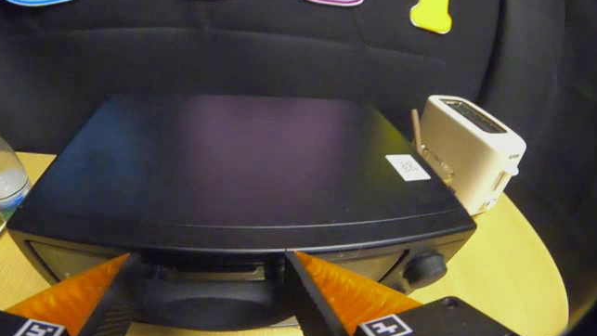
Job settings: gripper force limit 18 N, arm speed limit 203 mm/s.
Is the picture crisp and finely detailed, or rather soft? The picture is rather soft, with fine details slightly blurred.
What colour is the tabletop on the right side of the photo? Yellow
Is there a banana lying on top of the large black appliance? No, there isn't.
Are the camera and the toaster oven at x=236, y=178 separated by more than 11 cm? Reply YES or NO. YES
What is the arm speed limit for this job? The arm speed limit is 203 mm/s.
